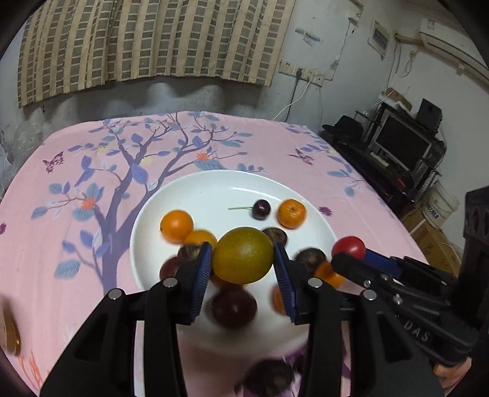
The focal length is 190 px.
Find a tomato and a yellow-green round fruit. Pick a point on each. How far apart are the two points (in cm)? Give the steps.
Tomato: at (349, 248), depth ≈ 13.4 cm
Yellow-green round fruit: at (242, 255), depth ≈ 10.7 cm
Gap across the image ≈ 8.9 cm
Depth gap = 13.4 − 10.7 = 2.7 cm
Total distance = √(gap across the image² + depth gap²) = √(8.9² + 2.7²) = 9.3 cm
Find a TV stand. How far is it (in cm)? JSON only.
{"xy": [379, 169], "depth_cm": 83.4}
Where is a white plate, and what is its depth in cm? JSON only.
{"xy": [213, 186], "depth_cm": 28.6}
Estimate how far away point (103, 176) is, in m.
0.26
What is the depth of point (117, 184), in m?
0.26
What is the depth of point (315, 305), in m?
0.07
